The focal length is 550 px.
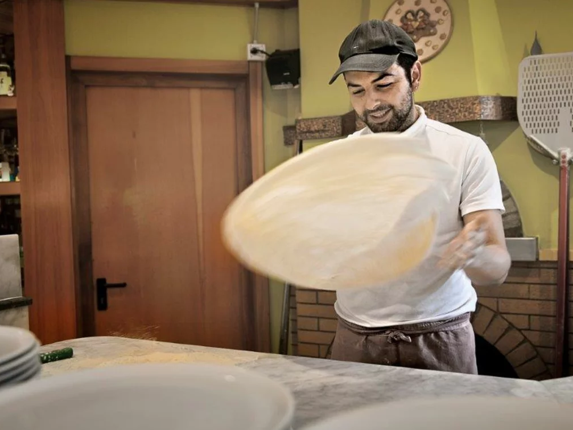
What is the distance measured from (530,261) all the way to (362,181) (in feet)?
6.22

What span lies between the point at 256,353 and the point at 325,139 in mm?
1917

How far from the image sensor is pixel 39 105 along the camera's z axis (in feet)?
9.72

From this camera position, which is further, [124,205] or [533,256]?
[124,205]

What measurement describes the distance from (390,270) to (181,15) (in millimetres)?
2542

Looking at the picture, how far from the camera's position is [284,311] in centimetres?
309

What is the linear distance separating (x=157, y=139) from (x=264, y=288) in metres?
1.06

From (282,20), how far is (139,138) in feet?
3.52

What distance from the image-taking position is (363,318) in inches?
58.6

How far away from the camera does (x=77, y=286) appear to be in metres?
3.06

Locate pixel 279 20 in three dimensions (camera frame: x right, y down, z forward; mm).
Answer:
(-43, -1124, 3169)

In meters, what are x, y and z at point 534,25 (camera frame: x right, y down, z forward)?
(1.17, -0.90, 2.57)

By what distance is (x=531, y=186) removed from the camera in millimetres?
2588

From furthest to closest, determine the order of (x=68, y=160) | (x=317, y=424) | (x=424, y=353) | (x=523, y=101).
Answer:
1. (x=68, y=160)
2. (x=523, y=101)
3. (x=424, y=353)
4. (x=317, y=424)

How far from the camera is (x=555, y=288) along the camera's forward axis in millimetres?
2534

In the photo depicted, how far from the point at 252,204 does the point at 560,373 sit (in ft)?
7.31

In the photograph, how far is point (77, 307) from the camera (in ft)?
10.0

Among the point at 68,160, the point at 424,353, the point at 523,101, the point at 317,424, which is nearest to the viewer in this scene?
the point at 317,424

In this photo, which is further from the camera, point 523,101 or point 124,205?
point 124,205

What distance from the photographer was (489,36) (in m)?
2.60

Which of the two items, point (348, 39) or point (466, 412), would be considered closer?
point (466, 412)

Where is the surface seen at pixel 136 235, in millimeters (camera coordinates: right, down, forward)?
(-866, 118, 3166)

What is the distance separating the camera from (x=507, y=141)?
8.56ft
